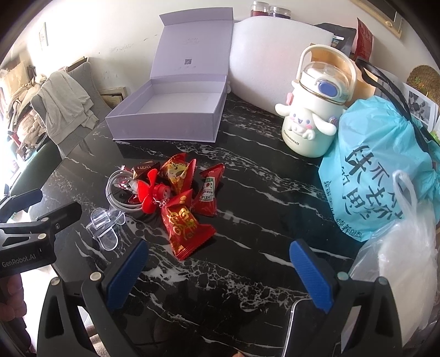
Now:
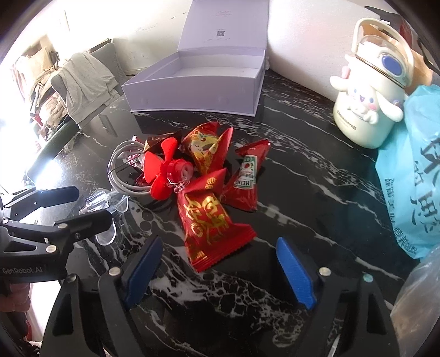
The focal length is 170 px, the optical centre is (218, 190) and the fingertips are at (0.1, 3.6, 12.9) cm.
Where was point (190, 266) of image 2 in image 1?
[174, 257]
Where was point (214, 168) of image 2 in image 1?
[184, 189]
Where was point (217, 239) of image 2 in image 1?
[190, 236]
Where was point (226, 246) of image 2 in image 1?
[197, 240]
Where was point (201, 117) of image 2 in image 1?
[172, 146]
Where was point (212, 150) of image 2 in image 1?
[182, 176]
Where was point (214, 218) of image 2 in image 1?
[187, 221]
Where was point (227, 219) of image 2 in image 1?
[195, 221]
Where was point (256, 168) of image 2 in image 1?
[214, 186]
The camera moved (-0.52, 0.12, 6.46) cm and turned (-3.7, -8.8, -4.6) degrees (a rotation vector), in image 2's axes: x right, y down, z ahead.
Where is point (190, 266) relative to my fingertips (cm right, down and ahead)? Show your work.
In image 1: (174, 257)
Lens distortion: small
Without the rotation = (174, 257) rotated by (3.7, 8.8, 4.6) degrees = (197, 240)
Disparity in y = 240 − 266 = -26 px
Pixels from centre = 240 − 190 = 50 px
Depth = (focal length × move down − pixels from centre × move ahead) ÷ disparity = (170 × 0.12 − 50 × 6.46) ÷ (-26) = (20.4 − 323) ÷ (-26) = -302.6 ÷ (-26) = 11.6 cm
Right of the camera ≈ -2.1 cm
Down from the camera ≈ 5.8 cm
From the fingertips = (right, down, depth) − fingertips = (-2.1, 5.8, 11.6) − (0.1, 3.6, 12.9) = (-2.2, 2.2, -1.3) cm
If I closed now, would that point be between the fingertips? maybe
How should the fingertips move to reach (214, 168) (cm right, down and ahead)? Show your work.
In image 1: (184, 189)
Lens distortion: small
Without the rotation = (184, 189) rotated by (3.7, 8.8, 4.6) degrees = (211, 176)
Disparity in y = 176 − 168 = 8 px, too small to triangulate
Depth by eye ≈ 14.0 cm
Right of the camera = (x − centre x) × depth ÷ focal length = (214 − 218) × 14.0 ÷ 170 = -0.3 cm
Down from the camera = (y − centre y) × depth ÷ focal length = (168 − 190) × 14.0 ÷ 170 = -1.8 cm
From the fingertips = (right, down, depth) − fingertips = (-0.3, -1.8, 14.0) − (0.1, 3.6, 12.9) = (-0.4, -5.4, 1.1) cm
If I closed now, would that point be between the fingertips? no
